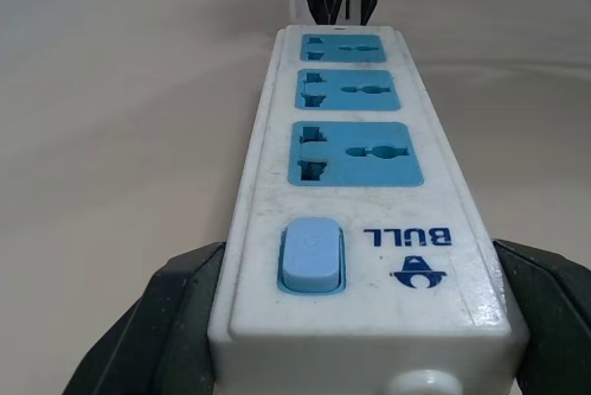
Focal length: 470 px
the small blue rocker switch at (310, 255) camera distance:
9 centimeters
